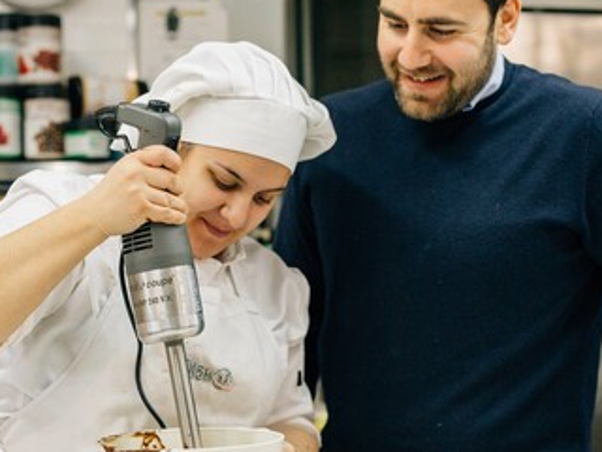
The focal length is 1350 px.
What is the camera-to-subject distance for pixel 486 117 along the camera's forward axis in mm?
1987

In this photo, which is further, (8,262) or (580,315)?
(580,315)

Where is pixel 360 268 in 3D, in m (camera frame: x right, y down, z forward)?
(0.09, 0.06, 1.97)

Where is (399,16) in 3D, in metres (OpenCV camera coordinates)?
(0.13, -0.28, 1.84)

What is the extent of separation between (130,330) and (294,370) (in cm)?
27

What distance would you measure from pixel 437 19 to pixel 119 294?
0.58 metres

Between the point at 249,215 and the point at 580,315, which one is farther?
the point at 580,315

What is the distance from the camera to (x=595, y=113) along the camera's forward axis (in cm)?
195

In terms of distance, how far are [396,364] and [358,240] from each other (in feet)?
0.63

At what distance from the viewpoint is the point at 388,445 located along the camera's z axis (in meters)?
1.92

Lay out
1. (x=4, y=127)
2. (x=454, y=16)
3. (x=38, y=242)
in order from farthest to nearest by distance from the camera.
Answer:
(x=4, y=127)
(x=454, y=16)
(x=38, y=242)

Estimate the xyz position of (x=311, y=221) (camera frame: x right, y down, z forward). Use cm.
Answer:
(2, -1, 206)

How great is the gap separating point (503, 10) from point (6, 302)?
2.88 ft

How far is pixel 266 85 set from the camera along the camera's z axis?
1.64 metres

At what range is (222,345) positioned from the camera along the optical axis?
1.63 metres

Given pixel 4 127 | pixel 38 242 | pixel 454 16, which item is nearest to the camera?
pixel 38 242

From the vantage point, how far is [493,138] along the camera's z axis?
1978 mm

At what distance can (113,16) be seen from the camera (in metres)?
3.53

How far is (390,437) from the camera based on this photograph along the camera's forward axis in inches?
75.7

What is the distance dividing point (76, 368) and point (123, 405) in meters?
0.07

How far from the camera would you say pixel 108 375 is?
5.16 feet

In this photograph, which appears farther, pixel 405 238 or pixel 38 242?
pixel 405 238

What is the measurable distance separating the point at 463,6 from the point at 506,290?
403 millimetres
